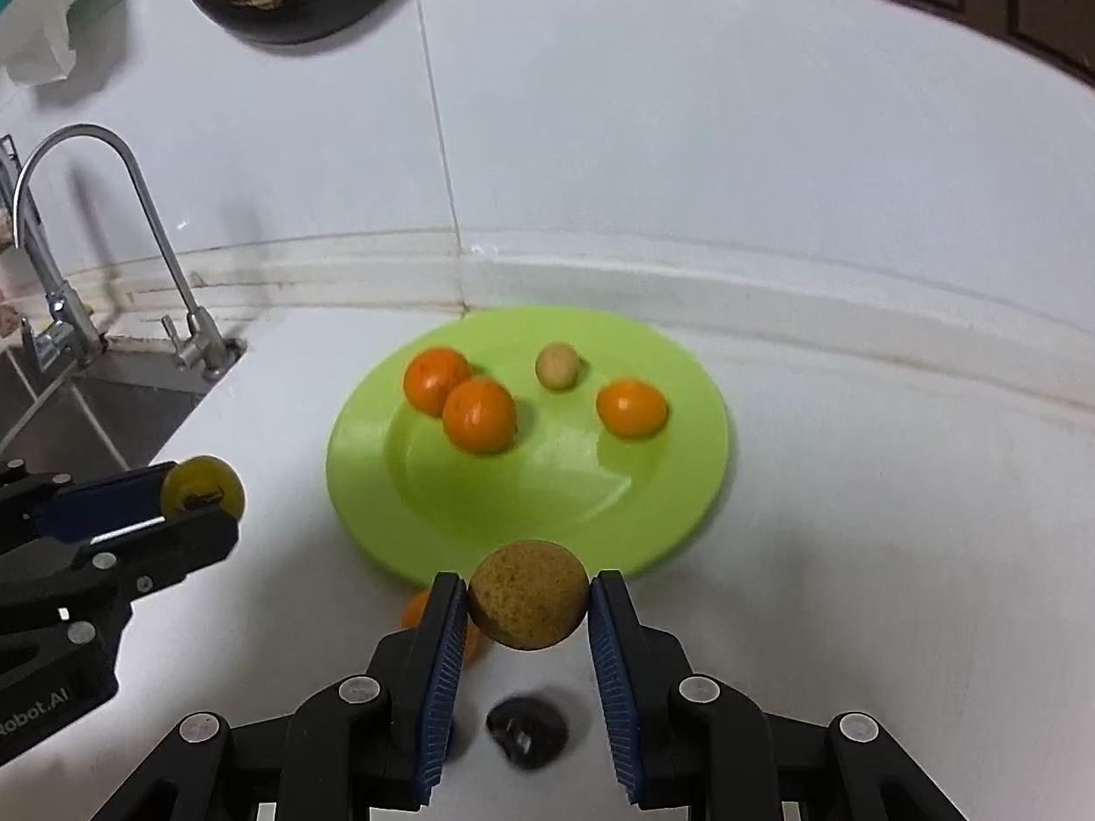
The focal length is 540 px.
To fit around the speckled yellow-brown fruit at [528, 595], the fingers should spread 26mm.
Looking through the camera, the speckled yellow-brown fruit at [528, 595] is about 110mm away.
